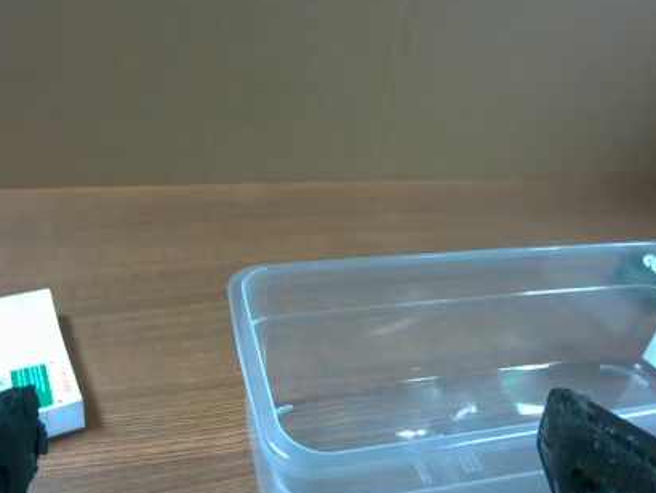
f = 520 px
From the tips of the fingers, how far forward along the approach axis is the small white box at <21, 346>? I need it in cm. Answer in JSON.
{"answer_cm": 18.3}
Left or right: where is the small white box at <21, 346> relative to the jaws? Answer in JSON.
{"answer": "left"}
